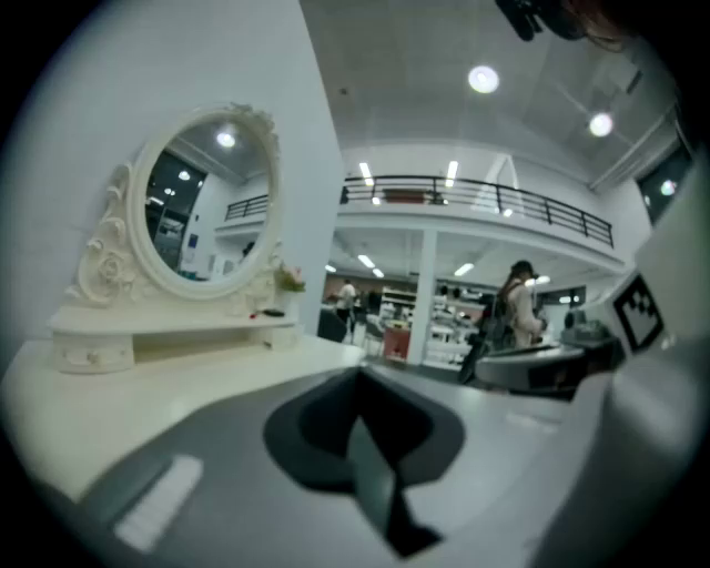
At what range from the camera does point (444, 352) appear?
3111 millimetres

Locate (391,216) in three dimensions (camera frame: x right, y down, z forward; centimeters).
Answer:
(62.4, -122.2, 288.1)

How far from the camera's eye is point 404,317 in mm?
4061

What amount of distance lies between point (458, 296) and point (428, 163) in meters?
3.342

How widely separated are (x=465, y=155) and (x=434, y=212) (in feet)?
7.526

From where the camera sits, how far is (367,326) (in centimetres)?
352.9

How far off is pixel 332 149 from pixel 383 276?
13.657 ft

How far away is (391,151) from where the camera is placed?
3487mm

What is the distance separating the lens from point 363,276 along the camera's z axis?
16.715 feet

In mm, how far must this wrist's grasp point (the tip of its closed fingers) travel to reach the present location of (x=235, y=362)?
443

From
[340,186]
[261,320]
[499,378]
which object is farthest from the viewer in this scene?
[340,186]

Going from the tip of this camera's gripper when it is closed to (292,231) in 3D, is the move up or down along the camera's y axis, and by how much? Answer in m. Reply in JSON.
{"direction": "up", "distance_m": 0.321}

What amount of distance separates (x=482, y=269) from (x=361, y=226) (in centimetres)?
328.3

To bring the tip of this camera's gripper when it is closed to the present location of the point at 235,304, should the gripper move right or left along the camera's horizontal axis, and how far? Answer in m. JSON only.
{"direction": "left", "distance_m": 0.432}

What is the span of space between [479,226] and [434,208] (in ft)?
2.933

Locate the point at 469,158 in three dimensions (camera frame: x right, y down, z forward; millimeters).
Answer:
(2755, -3078, 3041)

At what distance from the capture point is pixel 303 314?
1006mm

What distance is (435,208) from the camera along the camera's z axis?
2.631 m

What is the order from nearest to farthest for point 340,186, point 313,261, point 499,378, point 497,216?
point 499,378 → point 313,261 → point 340,186 → point 497,216

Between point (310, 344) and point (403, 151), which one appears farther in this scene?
point (403, 151)

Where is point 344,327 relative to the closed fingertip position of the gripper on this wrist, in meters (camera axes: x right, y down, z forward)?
(-0.124, 0.367, 1.465)

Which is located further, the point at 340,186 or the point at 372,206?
the point at 372,206

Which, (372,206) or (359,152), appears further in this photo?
(359,152)

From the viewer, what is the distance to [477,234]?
98.80 inches

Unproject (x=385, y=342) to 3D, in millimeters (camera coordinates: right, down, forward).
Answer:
(549, 1104, 3059)

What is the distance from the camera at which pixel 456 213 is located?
2537 mm

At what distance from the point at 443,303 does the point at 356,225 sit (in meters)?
2.177
